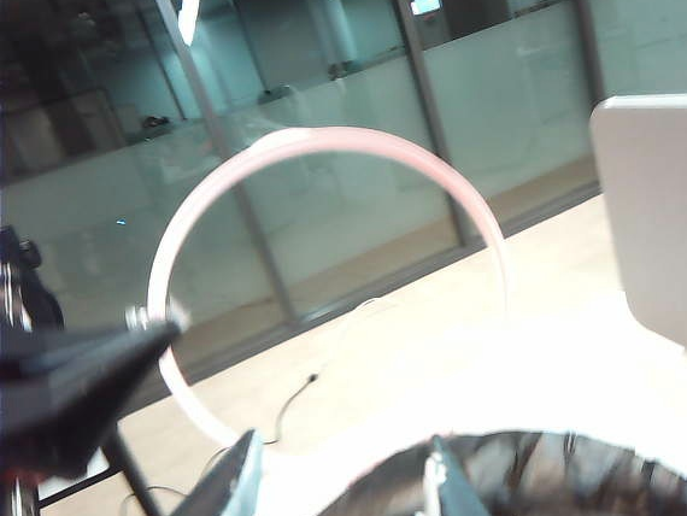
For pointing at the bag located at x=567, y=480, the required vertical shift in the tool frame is down.
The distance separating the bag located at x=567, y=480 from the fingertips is 8.6 inches.
